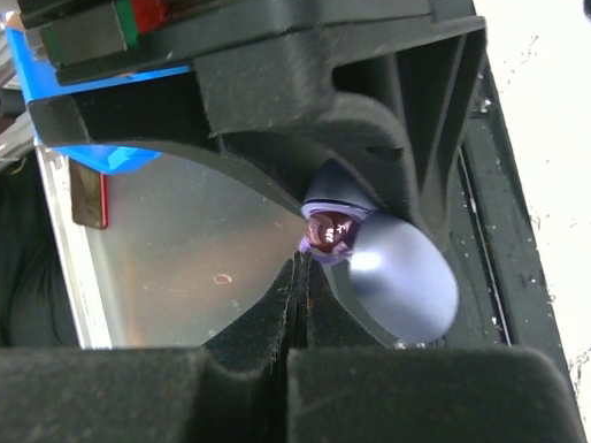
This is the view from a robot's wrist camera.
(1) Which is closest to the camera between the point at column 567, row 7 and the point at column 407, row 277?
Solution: The point at column 407, row 277
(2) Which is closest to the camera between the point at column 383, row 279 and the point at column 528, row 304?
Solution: The point at column 383, row 279
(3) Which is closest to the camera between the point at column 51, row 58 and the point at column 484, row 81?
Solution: The point at column 51, row 58
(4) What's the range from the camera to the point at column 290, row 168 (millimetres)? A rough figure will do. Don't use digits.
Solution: One hundred forty millimetres
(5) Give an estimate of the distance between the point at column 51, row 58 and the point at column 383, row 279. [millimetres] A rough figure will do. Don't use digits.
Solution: Eighty-nine millimetres
